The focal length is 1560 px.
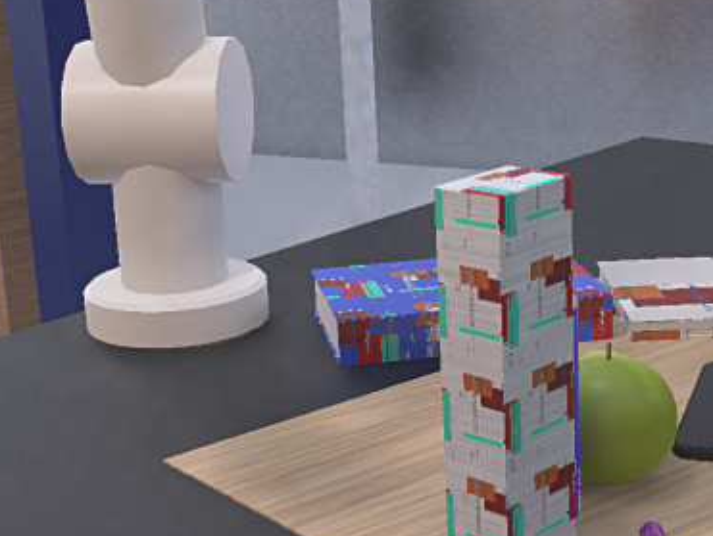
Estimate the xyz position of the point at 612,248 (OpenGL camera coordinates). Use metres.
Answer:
(0.215, 0.016, -1.315)

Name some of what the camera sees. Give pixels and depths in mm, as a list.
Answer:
- box (508, 383): 684 mm

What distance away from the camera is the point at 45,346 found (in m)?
1.135

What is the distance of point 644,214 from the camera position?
1.423 metres

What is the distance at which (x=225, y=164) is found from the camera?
3.586ft

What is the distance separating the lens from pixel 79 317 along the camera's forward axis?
3.938ft

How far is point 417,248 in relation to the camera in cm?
134.7

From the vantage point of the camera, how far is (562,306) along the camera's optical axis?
703 mm

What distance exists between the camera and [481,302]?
0.680 metres

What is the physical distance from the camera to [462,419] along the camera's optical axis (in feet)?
2.313
